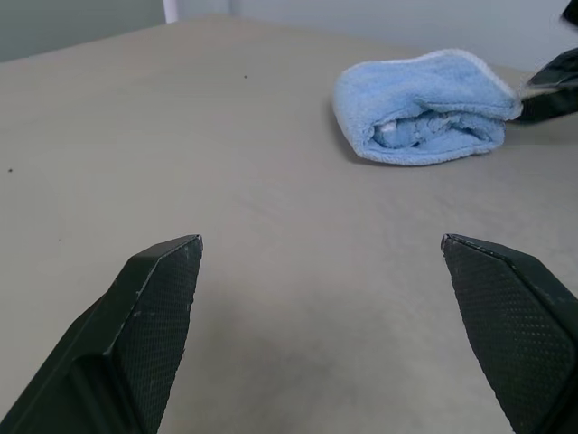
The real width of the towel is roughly 5.9 inches.
